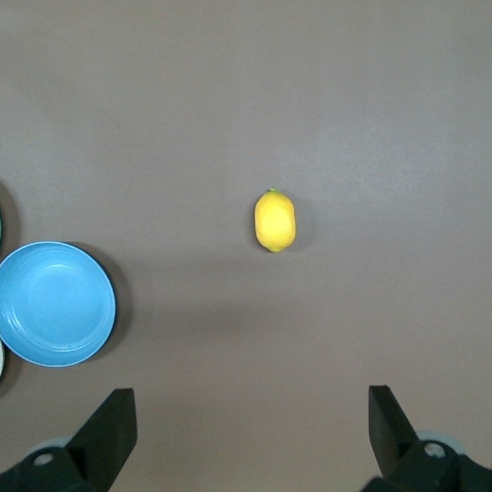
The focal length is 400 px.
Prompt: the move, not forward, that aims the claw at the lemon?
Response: right 9 millimeters / up 67 millimeters

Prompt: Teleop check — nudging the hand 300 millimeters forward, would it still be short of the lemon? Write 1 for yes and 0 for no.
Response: 1

